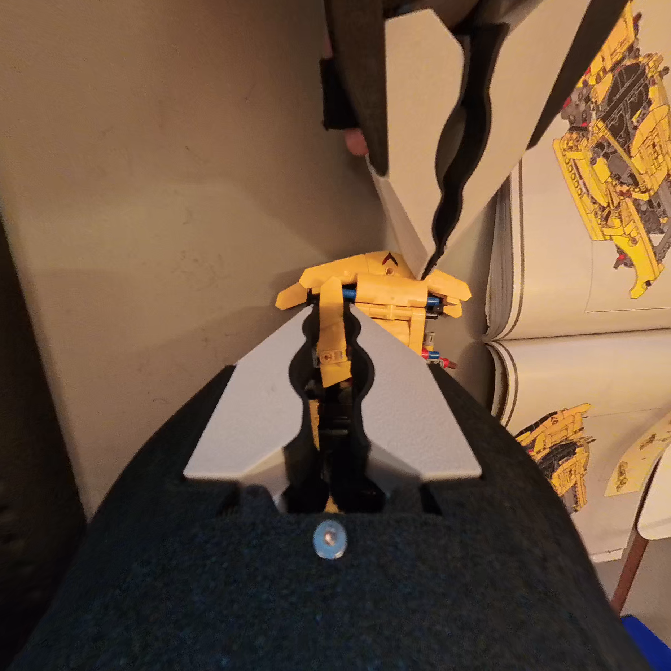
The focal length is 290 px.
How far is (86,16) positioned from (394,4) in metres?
0.157

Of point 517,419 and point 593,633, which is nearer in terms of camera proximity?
point 593,633

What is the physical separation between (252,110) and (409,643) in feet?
0.684

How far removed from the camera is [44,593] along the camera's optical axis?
0.636 ft

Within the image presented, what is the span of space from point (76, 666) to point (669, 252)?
309 mm

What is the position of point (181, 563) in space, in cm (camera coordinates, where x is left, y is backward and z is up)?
(2.5, -4.6, -3.6)

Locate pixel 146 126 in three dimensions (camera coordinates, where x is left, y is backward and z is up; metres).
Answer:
(0.098, -0.152, 0.109)

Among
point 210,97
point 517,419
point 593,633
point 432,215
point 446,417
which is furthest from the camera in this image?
point 517,419

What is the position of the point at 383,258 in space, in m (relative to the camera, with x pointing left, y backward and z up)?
(-0.027, -0.164, 0.044)

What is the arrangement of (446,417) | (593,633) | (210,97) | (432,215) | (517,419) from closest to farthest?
(593,633) → (446,417) → (432,215) → (210,97) → (517,419)

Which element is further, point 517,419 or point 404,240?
point 517,419

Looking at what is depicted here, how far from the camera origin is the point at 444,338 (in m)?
0.210

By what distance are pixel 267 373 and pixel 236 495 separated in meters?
0.037

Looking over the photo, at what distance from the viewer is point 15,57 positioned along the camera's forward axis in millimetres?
138

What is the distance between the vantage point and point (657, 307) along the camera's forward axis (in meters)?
0.197

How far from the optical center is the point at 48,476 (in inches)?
7.14

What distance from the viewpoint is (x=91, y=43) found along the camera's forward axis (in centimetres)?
14.0

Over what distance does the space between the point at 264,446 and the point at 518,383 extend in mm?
181

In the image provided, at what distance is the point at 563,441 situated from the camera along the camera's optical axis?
22.8cm

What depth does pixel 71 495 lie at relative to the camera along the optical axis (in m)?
0.195

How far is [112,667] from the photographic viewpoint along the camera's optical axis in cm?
3.7

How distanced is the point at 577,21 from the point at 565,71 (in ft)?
0.038

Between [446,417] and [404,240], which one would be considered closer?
[446,417]
